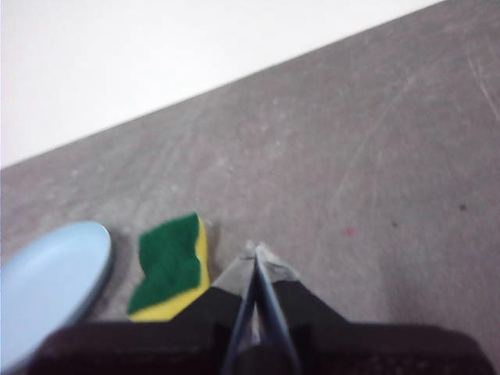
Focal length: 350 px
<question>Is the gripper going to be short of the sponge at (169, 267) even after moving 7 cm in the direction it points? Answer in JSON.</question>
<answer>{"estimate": true}</answer>
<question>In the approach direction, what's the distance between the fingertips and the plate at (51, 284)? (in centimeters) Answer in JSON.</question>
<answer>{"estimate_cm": 22.5}</answer>
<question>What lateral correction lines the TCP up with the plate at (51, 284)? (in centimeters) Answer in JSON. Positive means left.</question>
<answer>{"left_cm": 23.5}</answer>
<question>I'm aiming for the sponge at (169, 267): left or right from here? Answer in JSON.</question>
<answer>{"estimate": "left"}</answer>
